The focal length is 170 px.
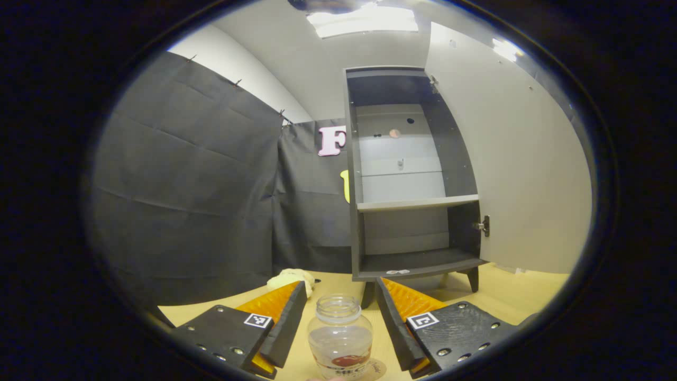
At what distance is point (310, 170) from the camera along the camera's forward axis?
1194 mm

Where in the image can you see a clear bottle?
(339,338)

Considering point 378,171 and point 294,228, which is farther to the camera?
point 294,228

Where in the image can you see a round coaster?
(378,365)

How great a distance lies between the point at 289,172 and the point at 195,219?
0.76 meters

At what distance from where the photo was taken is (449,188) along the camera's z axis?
54.2 centimetres

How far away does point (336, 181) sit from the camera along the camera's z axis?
3.732 feet

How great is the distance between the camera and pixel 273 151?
1257 mm

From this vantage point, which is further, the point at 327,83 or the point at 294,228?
the point at 327,83

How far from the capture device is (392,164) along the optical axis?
0.69 meters

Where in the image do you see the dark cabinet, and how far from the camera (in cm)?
(406,174), 66.5 cm

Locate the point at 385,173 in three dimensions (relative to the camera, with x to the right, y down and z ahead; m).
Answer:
(0.199, -0.097, 0.688)

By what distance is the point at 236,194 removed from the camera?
2.889 ft

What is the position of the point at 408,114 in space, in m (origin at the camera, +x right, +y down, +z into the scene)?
(0.359, -0.459, 0.727)

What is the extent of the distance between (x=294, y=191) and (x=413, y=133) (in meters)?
0.87

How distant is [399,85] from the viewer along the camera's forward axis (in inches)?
23.04

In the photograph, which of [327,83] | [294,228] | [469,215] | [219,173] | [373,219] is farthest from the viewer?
[327,83]

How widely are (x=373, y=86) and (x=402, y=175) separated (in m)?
0.48

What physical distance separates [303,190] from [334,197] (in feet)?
0.75

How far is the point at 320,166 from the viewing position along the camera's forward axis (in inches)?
46.97
